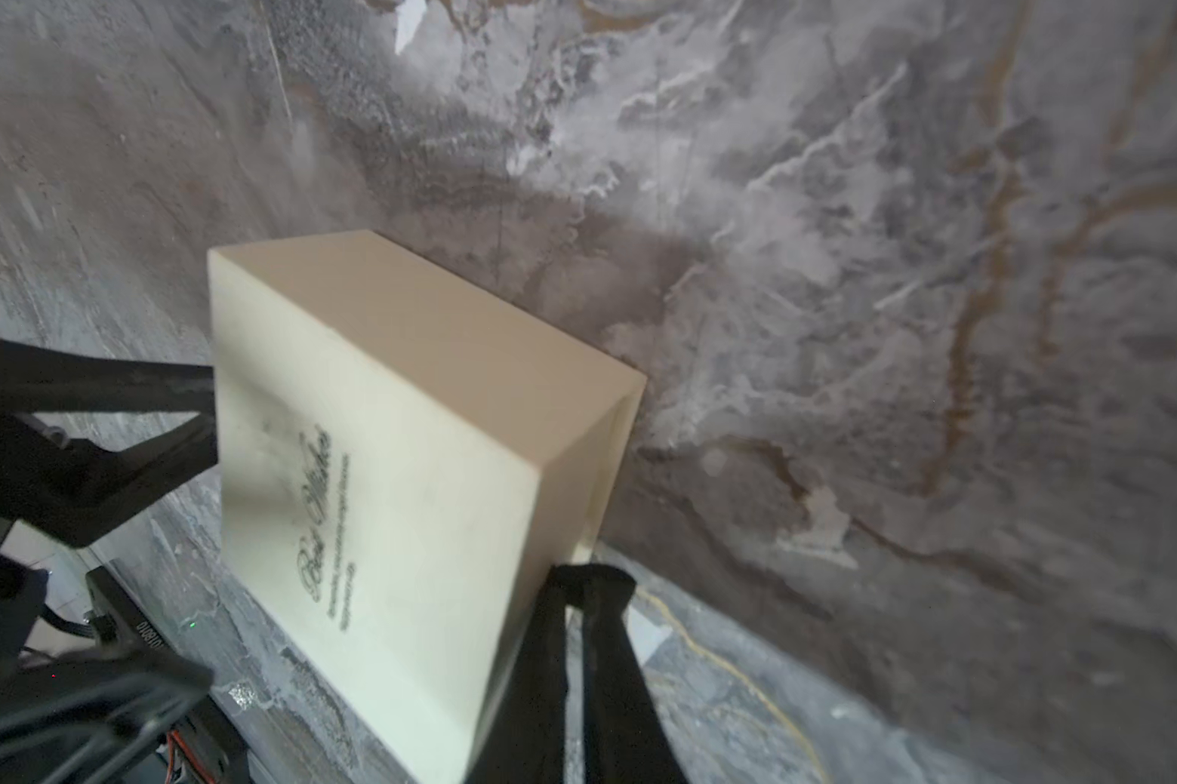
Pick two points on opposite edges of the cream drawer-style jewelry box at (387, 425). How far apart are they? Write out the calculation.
Real size ≈ 8.1 cm
Edge pixels: (282, 626), (464, 281)
Size in pixels = √((464 - 282)² + (626 - 281)²) = 390 px
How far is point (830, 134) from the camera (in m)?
0.070
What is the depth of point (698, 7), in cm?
7.5
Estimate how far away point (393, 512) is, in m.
0.082
